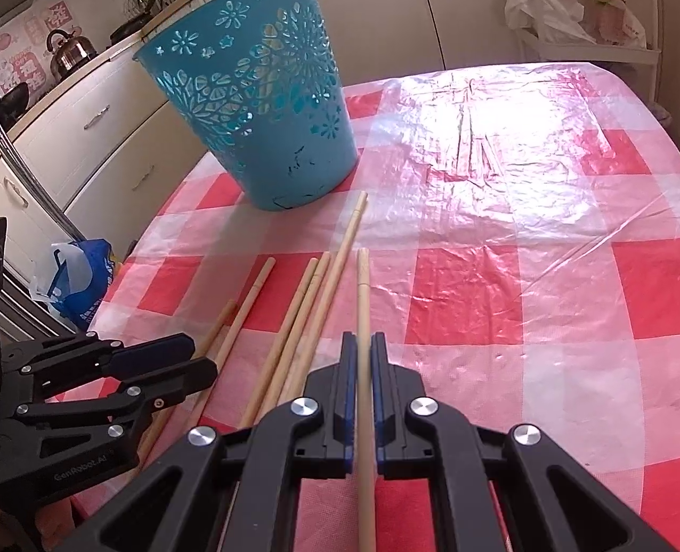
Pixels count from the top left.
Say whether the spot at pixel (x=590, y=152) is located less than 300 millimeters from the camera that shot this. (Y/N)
Y
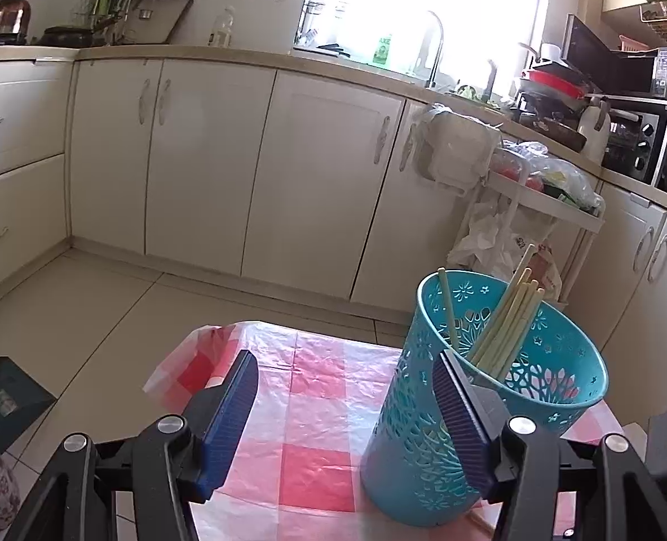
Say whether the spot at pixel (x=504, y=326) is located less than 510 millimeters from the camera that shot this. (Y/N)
Y
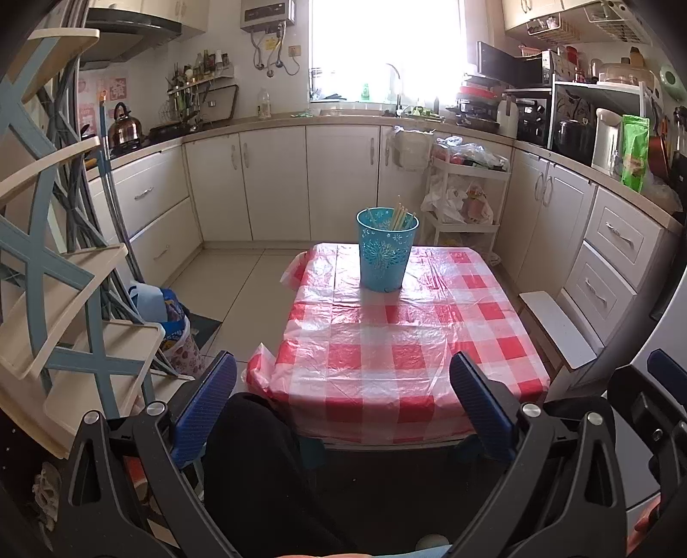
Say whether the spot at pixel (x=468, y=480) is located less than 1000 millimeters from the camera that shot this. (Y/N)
Y
